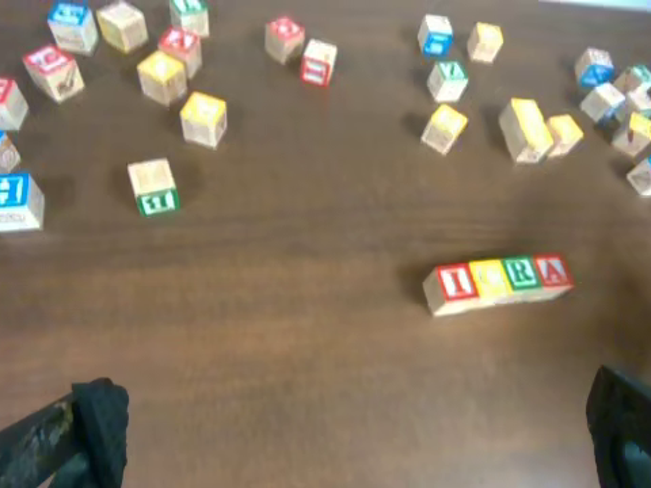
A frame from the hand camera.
How long would a straight line from the surface at x=80, y=370 to the surface at x=236, y=197 be?
(a) 4in
(b) 7in
(c) 12in
(d) 2in
Answer: (b)
From where this photo was taken, how far away is the surface at x=16, y=110?
(a) 23in
(b) 15in
Answer: (b)
between the surface at x=236, y=197 and the surface at x=304, y=362 which is further from camera
(a) the surface at x=304, y=362
(b) the surface at x=236, y=197
Answer: (b)
Out of the surface at x=107, y=429 and the surface at x=10, y=45, which is closer in?
(a) the surface at x=10, y=45
(b) the surface at x=107, y=429
Answer: (b)
Which of the surface at x=80, y=370 and the surface at x=236, y=266 is at the front, depth-wise?
(a) the surface at x=80, y=370
(b) the surface at x=236, y=266
Answer: (a)
